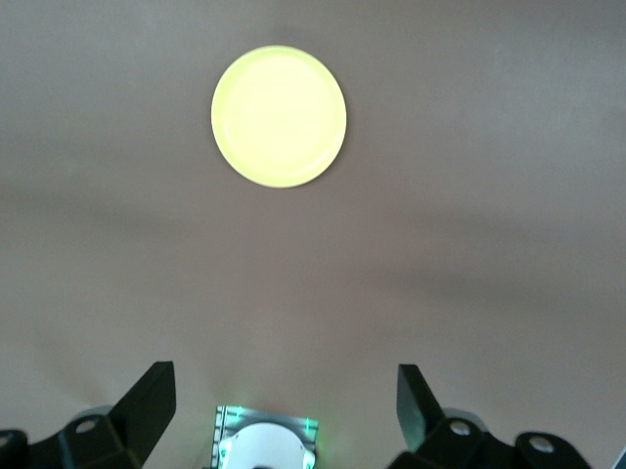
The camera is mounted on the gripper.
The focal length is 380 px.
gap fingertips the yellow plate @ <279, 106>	43.7 cm
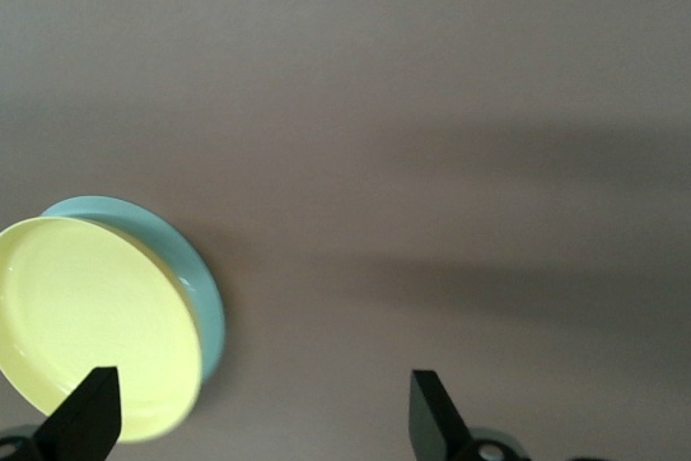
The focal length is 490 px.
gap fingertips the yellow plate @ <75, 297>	25.4 cm
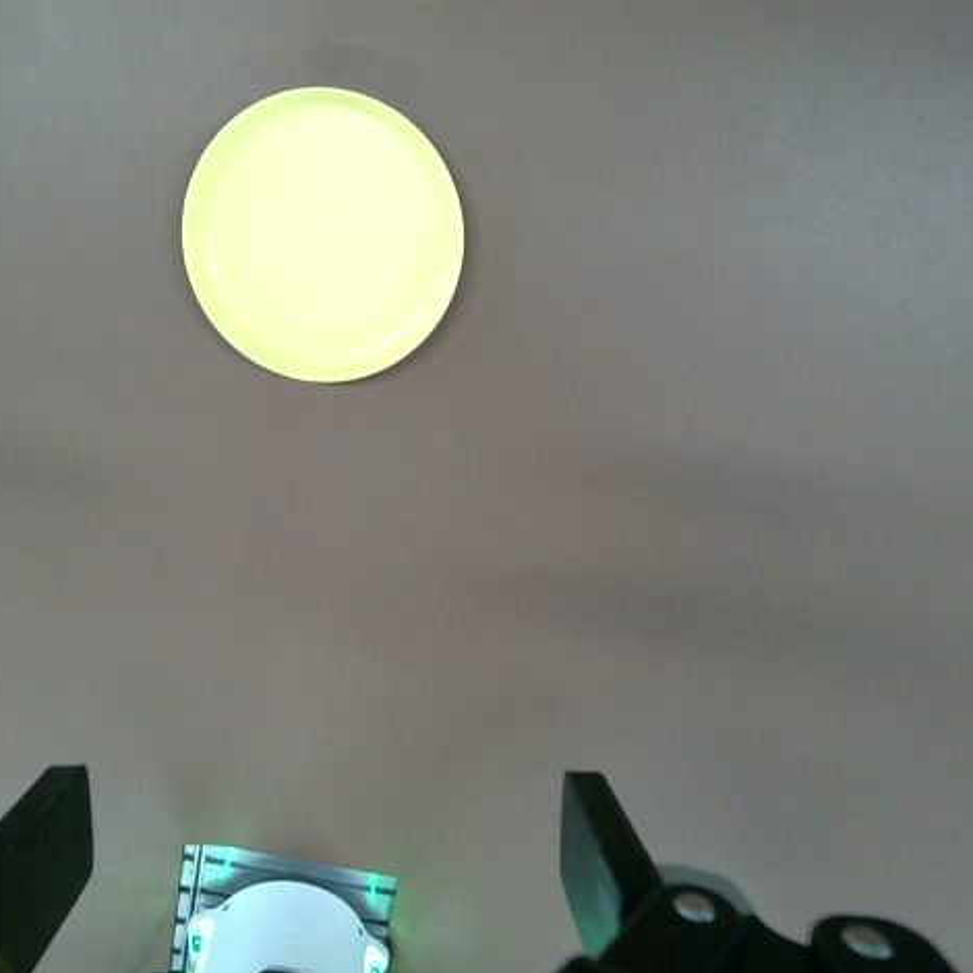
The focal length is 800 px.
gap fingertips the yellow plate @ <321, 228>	44.6 cm
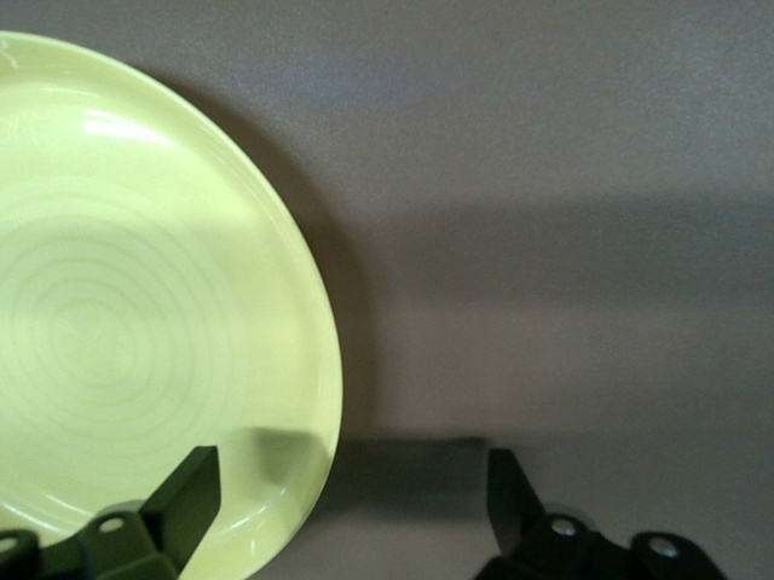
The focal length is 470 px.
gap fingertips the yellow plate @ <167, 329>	7.9 cm
